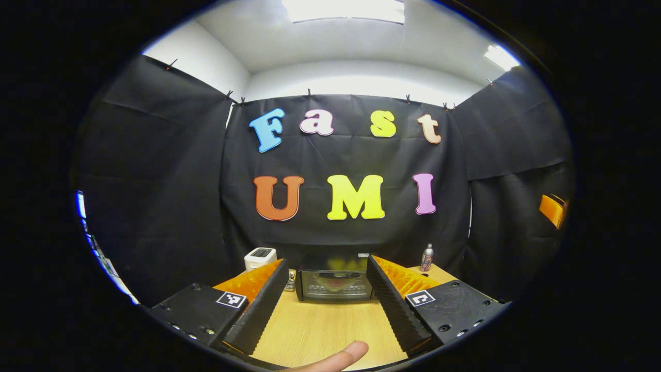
**Question:** When you look at this picture and think about how far things are from the camera, which would you say is nearer, point x=327, y=186 or point x=361, y=278?
**Answer:** point x=361, y=278

**Question:** distance camera point x=401, y=126
Use cm. Round it. Just the number.
**Answer:** 100

**Question:** Estimate how far from the lens point x=428, y=190 is. Use cm. Round it. Just the number.
**Answer:** 92

**Question:** What distance separates point x=467, y=166 from the camera (cm)? Round it. Just the number.
**Answer:** 89

